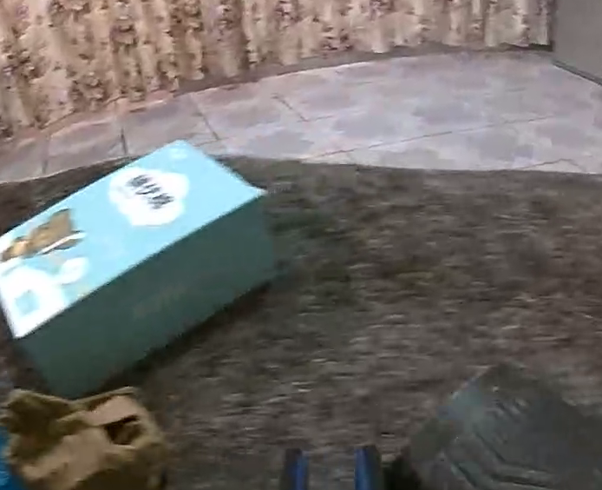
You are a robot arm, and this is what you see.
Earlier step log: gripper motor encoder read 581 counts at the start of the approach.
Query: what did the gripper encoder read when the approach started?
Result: It read 581 counts.
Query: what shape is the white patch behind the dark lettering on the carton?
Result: It's an irregular, cloud-like blob with a wavy edge.
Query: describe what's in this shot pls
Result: A blurry view over a dark grey-brown rug shows a teal box with a printed top, a crumpled brown item, a dark ridged object at lower right and two gripper tips at the bottom edge, with pale floor tiles and a floral curtain behind.
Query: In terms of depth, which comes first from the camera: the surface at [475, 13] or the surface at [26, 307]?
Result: the surface at [26, 307]
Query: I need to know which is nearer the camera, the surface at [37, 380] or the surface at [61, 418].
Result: the surface at [61, 418]
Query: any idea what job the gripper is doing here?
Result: It's hard to be sure from one frame, but it looks like the gripper is moving over items on a rug, perhaps to pick one up.
